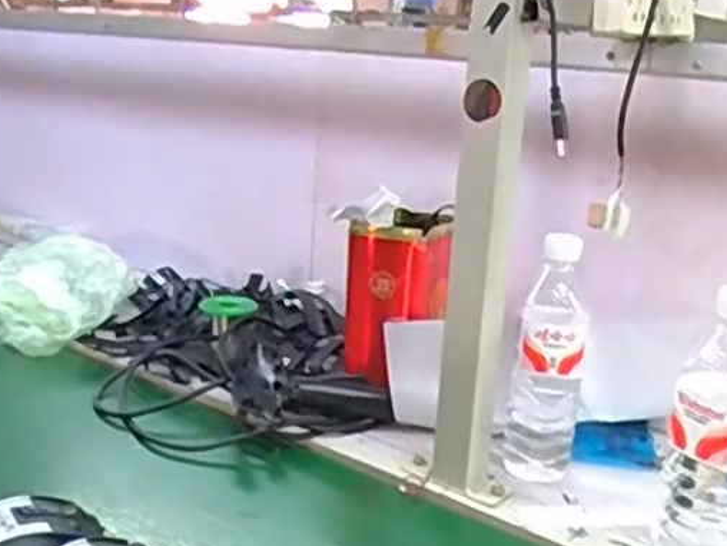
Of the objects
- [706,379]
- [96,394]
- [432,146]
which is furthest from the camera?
[432,146]

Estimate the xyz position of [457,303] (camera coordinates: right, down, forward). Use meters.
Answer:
(0.080, 0.026, 0.746)

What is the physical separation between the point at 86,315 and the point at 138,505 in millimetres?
349

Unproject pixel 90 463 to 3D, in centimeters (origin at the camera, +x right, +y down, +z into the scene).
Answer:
(-26.8, 18.7, 85.9)

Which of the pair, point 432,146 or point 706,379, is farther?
point 432,146

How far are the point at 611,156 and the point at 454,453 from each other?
379 mm

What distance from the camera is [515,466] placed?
828 mm

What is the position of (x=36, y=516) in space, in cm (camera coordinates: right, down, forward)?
(-24.2, 18.0, 64.6)

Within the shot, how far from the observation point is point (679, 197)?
34.77 inches

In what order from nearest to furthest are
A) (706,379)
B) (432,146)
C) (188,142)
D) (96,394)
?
(706,379), (96,394), (432,146), (188,142)

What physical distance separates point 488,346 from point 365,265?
8.42 inches

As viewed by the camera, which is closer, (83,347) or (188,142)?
(83,347)

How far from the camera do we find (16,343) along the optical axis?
1037 millimetres

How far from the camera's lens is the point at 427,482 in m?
0.787

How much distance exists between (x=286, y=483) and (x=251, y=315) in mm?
279

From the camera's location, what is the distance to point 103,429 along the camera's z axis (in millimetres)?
891

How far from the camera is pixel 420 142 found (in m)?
1.089

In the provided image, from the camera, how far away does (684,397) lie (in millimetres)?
634

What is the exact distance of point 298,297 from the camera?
1139 millimetres

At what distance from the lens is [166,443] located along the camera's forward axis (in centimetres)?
86.7

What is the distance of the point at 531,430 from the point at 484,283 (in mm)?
162

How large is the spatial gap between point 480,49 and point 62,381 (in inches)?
24.59

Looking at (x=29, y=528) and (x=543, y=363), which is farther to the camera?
(x=543, y=363)
